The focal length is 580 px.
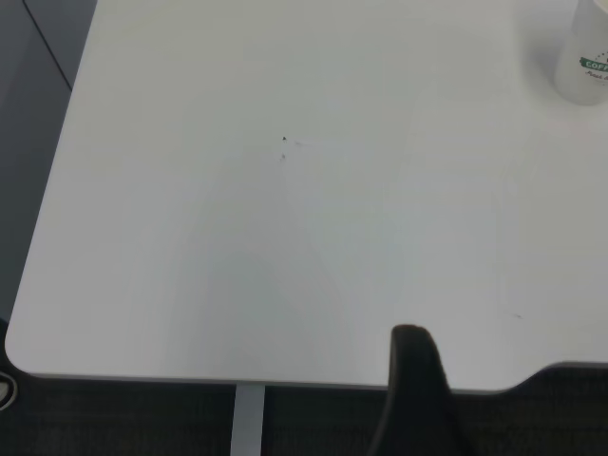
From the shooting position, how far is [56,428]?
4.306ft

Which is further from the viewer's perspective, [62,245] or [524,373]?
[62,245]

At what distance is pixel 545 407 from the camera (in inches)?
50.74

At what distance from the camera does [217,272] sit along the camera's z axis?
525 mm

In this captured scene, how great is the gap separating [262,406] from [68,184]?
0.865 m

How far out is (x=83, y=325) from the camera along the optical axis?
504mm

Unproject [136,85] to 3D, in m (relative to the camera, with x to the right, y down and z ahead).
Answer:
(-0.184, -0.158, 0.620)

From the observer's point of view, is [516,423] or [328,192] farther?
[516,423]

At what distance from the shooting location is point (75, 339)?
1.636 feet

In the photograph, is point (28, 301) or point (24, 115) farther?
point (24, 115)

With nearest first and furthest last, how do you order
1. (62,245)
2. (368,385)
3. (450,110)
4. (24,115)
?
1. (368,385)
2. (62,245)
3. (450,110)
4. (24,115)

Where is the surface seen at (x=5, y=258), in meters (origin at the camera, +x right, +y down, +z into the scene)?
(-0.528, 0.042, 1.017)

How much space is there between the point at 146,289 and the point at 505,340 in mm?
314

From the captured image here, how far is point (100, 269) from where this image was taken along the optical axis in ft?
1.729

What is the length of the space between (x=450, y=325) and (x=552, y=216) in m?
0.150

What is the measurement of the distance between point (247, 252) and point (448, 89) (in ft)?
0.906

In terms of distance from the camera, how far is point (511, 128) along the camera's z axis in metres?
0.592

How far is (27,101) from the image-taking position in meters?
1.023

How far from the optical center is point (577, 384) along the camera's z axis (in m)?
1.310

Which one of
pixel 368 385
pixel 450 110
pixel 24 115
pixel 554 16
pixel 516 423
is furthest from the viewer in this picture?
pixel 516 423

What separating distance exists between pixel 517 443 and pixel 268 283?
968 mm

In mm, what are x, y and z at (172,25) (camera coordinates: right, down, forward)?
(-155, -236, 658)

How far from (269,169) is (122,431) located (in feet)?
3.164
